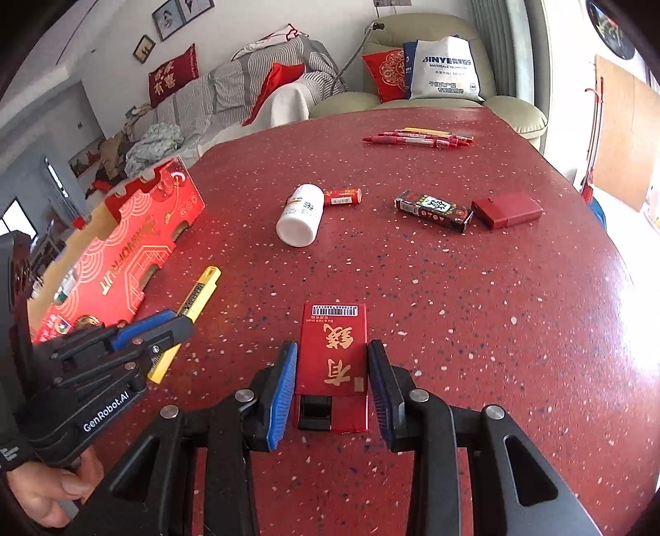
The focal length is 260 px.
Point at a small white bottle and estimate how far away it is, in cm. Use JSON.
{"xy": [299, 222], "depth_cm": 19.2}
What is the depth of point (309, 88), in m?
0.920
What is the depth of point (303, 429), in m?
0.096
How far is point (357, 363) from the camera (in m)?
0.113
